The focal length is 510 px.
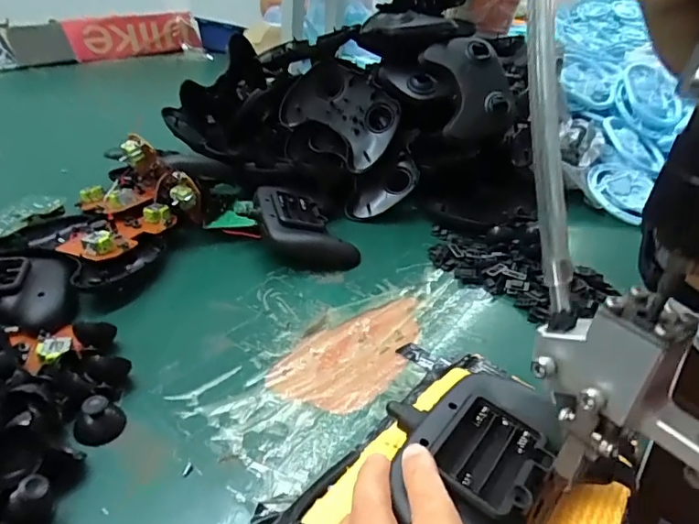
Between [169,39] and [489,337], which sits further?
[169,39]

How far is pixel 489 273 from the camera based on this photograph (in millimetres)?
462

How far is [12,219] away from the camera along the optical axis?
0.444m

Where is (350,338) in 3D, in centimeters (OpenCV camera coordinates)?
(0.1, 5.7, 38.1)

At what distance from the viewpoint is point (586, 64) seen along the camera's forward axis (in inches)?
30.48

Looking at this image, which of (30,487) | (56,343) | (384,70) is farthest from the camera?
(384,70)

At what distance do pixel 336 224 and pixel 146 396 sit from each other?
0.267 metres

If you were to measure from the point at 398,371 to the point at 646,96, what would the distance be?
0.646m

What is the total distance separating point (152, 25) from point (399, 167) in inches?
31.43

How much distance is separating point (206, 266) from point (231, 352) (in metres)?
0.110

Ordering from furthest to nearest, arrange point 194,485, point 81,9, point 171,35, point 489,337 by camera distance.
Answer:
point 81,9, point 171,35, point 489,337, point 194,485

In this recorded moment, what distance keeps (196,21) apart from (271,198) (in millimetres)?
841

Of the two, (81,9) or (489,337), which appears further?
(81,9)

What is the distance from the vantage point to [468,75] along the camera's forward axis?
57.2 cm

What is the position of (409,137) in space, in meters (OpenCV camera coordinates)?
(0.066, -0.136, 0.559)

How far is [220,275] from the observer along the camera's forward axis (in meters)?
0.428

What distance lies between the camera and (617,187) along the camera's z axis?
63.8cm

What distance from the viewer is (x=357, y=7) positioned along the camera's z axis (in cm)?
105.4

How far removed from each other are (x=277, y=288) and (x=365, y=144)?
8.56 inches

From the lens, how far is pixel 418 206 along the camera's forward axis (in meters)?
0.581

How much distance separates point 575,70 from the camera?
761 mm

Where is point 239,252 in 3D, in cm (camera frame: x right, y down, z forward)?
(-10.0, -0.9, 46.2)
